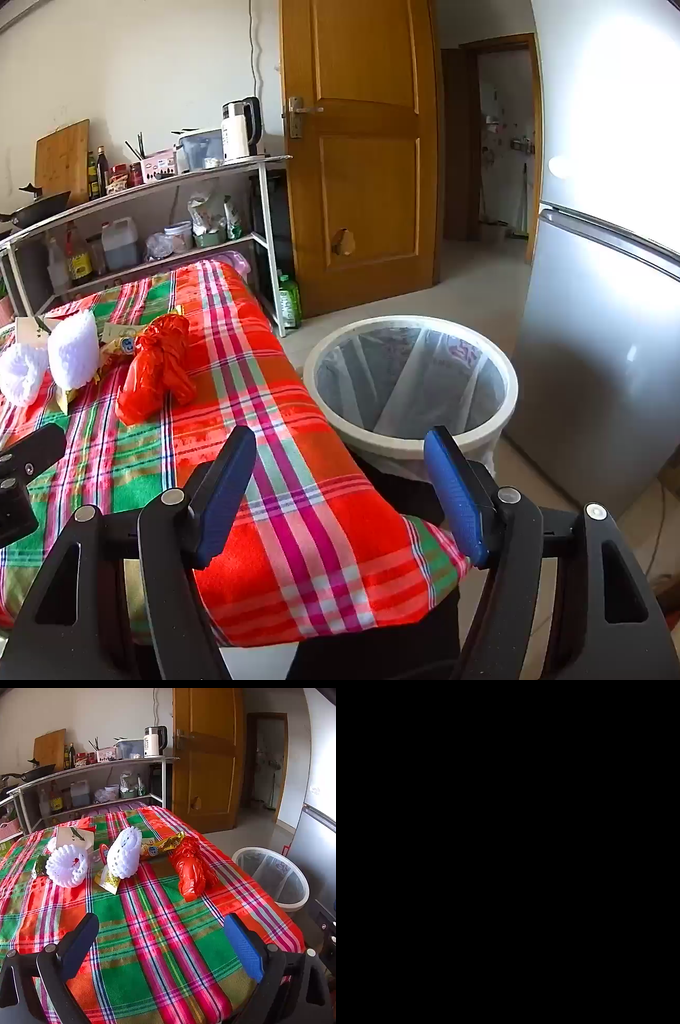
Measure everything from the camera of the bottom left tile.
| point x=246, y=811 → the red plastic bag at x=192, y=869 length | 2751mm |
| point x=194, y=759 → point x=276, y=772 length | 2995mm |
| point x=189, y=899 → point x=211, y=953 length | 74mm |
| point x=205, y=878 → point x=176, y=974 length | 134mm |
| sensor-to-red plastic bag at x=192, y=869 distance | 210mm |
| point x=246, y=811 or point x=205, y=878 in front | point x=205, y=878 |
| point x=189, y=899 distance from lens | 196mm |
| measured depth of point x=276, y=772 | 2655mm |
